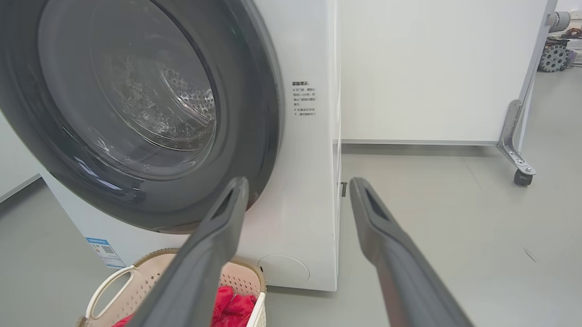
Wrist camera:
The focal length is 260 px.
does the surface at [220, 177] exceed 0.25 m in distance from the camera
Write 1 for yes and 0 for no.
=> 1
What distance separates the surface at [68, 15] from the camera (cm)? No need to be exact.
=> about 33 cm
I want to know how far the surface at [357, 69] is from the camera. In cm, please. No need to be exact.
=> about 86 cm
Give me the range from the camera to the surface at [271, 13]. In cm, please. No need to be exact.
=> about 27 cm
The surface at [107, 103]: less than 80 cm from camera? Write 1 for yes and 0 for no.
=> 1
